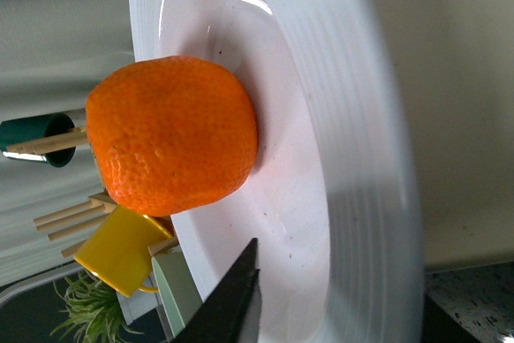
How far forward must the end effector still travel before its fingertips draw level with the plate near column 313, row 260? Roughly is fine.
Roughly 3 centimeters.
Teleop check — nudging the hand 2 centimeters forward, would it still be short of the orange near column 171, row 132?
Yes.
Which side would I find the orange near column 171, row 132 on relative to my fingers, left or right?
Left.
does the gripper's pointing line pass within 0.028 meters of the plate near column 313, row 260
No.
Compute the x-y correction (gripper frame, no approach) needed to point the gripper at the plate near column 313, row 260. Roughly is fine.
Right 1 centimeter, down 4 centimeters.
